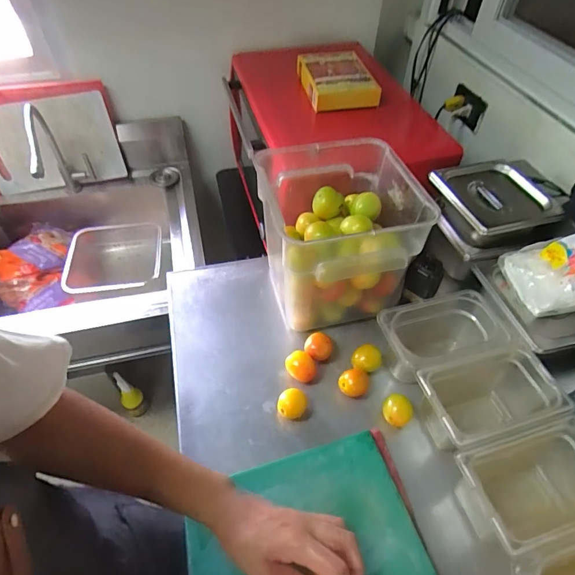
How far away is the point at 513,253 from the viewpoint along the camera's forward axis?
622mm

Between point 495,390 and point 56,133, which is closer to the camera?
point 495,390

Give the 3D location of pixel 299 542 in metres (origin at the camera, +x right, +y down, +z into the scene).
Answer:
(0.012, 0.256, 0.400)

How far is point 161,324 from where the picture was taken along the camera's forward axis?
88.2 centimetres

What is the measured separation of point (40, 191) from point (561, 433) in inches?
50.95

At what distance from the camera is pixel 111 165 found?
114.4 centimetres

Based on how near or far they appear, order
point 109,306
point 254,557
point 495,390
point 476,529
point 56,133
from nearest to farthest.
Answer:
1. point 254,557
2. point 476,529
3. point 495,390
4. point 109,306
5. point 56,133

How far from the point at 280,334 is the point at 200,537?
1.020ft

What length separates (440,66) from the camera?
1049mm

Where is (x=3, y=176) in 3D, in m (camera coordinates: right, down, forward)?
(-0.786, -0.307, 1.087)

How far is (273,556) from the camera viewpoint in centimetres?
39.9

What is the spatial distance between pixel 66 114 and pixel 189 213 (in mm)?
407

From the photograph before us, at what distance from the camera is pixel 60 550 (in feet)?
1.08

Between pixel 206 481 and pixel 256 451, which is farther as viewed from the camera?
pixel 256 451

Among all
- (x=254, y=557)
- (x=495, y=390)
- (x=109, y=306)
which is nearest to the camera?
(x=254, y=557)

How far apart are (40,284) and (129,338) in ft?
1.13

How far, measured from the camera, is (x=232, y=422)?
0.58 meters

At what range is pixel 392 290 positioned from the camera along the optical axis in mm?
640

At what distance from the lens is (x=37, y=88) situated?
1.01 m

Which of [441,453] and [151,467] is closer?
[151,467]

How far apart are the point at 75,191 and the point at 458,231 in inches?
40.10

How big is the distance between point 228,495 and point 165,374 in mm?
1059

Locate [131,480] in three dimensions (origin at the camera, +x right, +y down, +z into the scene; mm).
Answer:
(-166, 205, 420)
